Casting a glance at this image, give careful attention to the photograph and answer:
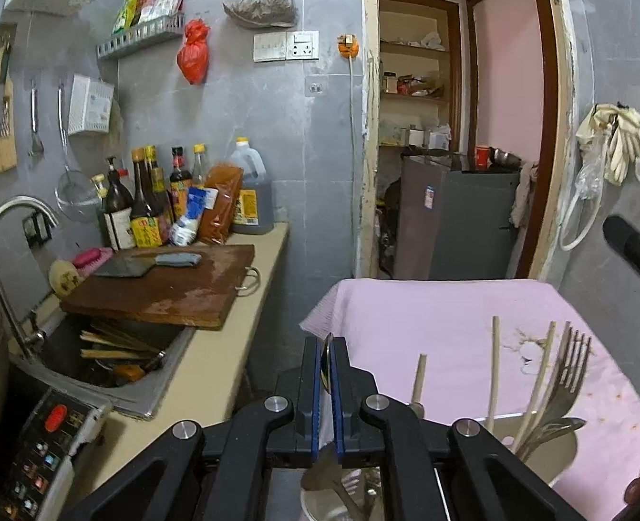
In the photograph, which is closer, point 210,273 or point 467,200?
point 210,273

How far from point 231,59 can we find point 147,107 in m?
0.288

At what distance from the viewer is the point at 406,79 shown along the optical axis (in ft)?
5.711

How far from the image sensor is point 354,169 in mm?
776

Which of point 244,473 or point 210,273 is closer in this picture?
point 244,473

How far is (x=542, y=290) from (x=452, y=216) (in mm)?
739

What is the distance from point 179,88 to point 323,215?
572 mm

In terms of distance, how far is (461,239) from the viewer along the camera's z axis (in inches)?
48.45

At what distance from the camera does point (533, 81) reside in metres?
0.926

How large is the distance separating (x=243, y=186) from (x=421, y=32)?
6.466 feet

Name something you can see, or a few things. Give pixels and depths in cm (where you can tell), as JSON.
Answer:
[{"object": "fork", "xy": [570, 367]}, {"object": "sink", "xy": [112, 358], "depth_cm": 42.7}, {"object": "wooden cutting board", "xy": [169, 285], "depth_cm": 47.1}, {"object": "counter", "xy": [231, 319], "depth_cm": 43.7}, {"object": "cleaver", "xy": [145, 265], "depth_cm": 53.0}, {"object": "pink-covered table", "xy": [446, 314], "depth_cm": 44.9}]

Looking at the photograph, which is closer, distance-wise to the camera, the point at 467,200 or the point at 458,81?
the point at 467,200

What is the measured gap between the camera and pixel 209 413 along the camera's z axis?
281 mm

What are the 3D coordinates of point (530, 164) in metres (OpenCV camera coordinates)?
(0.978, -0.461, 1.064)

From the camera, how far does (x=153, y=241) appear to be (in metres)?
0.637

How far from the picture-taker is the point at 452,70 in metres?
1.596

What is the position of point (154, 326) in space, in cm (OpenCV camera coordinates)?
(-28.2, 11.0, 43.4)

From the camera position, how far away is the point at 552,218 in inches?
31.83
